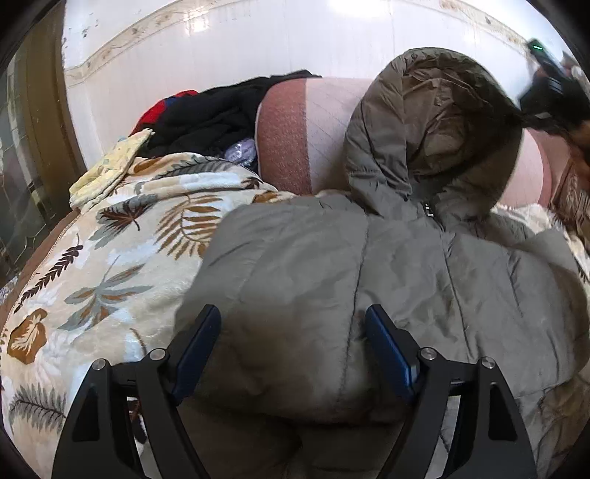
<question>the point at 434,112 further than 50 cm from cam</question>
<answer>nope</answer>
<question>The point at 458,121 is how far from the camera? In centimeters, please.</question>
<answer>24.8 cm</answer>
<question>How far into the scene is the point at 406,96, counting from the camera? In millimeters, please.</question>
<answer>231 mm</answer>
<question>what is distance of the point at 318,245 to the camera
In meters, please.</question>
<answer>0.164 m</answer>
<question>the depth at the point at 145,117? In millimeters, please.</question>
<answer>489 mm</answer>
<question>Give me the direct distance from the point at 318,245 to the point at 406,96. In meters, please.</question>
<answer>0.253 m</answer>
